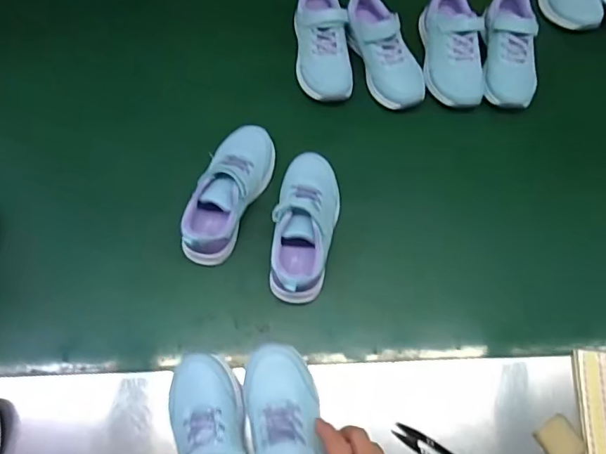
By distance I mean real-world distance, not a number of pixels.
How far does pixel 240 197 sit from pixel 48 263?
0.290m

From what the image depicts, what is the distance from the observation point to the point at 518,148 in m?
0.763

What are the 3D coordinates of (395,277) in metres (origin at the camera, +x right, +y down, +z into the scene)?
(0.161, 0.089, 0.851)

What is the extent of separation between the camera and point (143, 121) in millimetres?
770

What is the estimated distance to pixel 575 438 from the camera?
56.3 centimetres

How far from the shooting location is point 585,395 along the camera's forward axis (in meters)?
0.582

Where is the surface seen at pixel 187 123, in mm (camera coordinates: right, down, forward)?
(-191, -171, 804)

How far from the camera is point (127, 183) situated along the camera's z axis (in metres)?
0.757

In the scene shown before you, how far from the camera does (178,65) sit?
79.6 centimetres

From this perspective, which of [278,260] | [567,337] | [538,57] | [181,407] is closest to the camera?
[181,407]

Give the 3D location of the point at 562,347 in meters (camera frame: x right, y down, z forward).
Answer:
(0.378, 0.176, 0.711)

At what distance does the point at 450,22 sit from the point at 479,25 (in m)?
0.044

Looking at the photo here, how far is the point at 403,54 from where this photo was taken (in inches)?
28.69

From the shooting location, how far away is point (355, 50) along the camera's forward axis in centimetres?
77.3

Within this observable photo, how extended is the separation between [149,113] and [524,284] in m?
0.650

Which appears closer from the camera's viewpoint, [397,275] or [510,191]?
[510,191]

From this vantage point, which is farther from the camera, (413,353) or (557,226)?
(557,226)

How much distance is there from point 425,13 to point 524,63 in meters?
0.175

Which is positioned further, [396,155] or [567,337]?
[396,155]

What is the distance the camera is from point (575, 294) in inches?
28.05

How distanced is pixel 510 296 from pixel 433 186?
216 millimetres

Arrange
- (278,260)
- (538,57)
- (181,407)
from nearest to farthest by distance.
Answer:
1. (181,407)
2. (278,260)
3. (538,57)

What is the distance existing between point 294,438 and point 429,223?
466 mm
